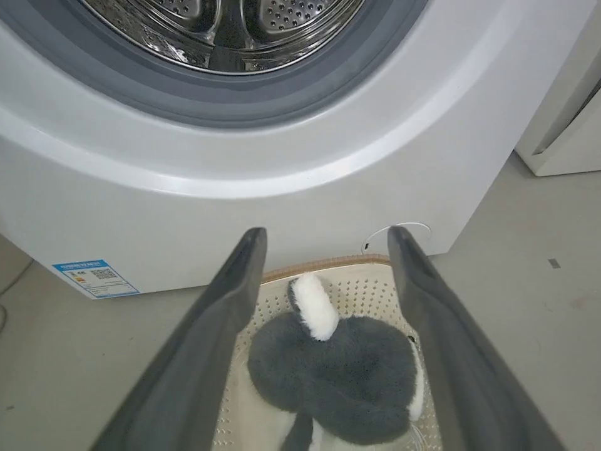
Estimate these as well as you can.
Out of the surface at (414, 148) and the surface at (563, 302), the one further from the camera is the surface at (563, 302).
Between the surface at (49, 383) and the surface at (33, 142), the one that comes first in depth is the surface at (33, 142).
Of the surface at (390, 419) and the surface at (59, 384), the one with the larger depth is the surface at (59, 384).
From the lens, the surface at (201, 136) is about 12.5 in away.
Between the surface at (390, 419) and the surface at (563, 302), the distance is 16.1 in.
